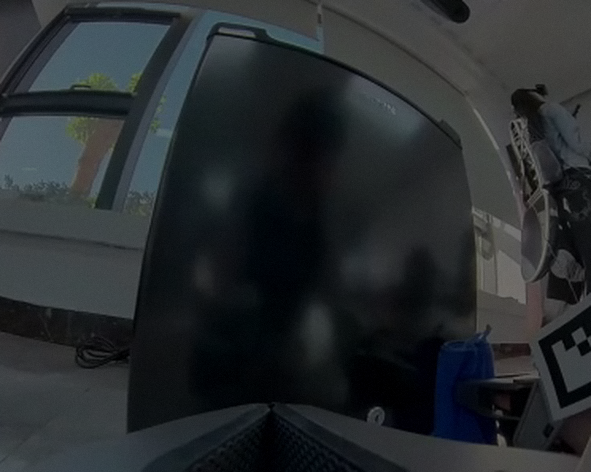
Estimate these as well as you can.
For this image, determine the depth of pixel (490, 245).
1797 millimeters
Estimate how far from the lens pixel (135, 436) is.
52 millimeters
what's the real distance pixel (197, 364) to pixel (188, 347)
15 millimeters
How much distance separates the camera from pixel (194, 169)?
181 millimeters
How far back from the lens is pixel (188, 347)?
147 millimeters
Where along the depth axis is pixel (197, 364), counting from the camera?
146 millimeters
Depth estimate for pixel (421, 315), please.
239 millimeters
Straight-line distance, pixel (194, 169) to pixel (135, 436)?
178 millimeters
